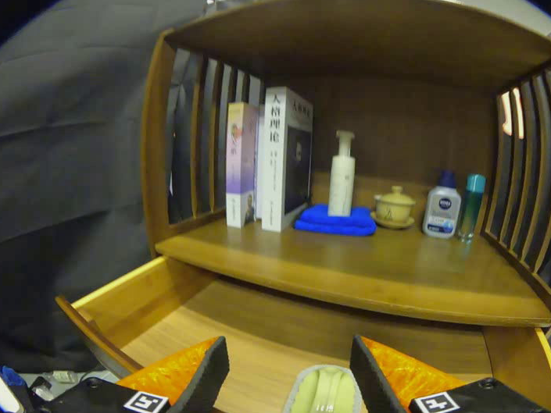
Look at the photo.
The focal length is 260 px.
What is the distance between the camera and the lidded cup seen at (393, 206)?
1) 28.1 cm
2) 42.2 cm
2)
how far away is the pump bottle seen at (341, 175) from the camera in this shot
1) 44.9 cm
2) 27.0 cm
1)
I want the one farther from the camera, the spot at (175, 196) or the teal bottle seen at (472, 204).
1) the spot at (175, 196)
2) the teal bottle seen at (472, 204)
1)
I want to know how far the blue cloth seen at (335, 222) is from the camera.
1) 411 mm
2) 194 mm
1)
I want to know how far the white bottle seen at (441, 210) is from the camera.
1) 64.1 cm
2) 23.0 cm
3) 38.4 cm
3)
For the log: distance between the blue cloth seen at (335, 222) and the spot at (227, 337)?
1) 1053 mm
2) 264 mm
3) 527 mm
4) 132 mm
2)
